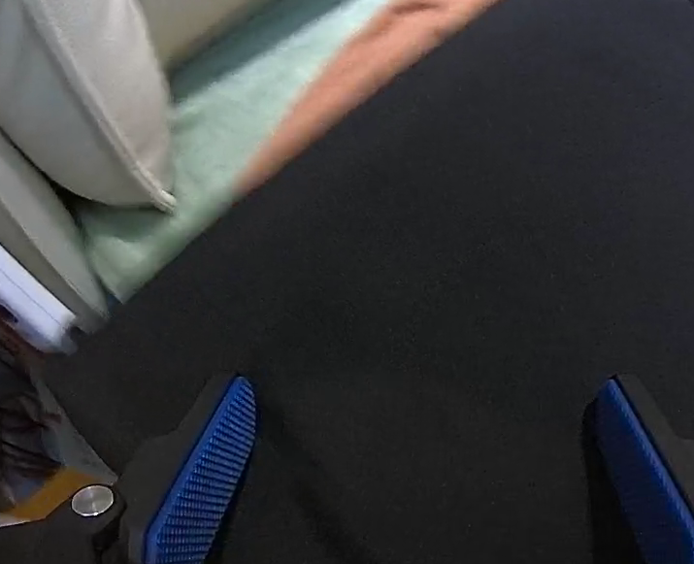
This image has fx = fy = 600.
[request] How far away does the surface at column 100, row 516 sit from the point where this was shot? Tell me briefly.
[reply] 7.4cm from the camera.
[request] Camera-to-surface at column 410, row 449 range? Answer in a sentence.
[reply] It's roughly 11.4cm from the lens.
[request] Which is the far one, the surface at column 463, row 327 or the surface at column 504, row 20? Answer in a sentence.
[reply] The surface at column 504, row 20 is further away.
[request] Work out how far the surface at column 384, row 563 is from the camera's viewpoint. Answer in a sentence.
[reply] That's 10.6cm.
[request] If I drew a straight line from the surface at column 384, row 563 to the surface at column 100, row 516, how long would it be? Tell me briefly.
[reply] Best guess: 5.6cm.
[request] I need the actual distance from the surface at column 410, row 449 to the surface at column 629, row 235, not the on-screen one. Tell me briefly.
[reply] approx 6.8cm
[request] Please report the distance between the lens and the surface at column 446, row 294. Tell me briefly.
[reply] About 12.6cm from the camera.
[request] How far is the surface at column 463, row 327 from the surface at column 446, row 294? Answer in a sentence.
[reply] It's about 0.8cm.
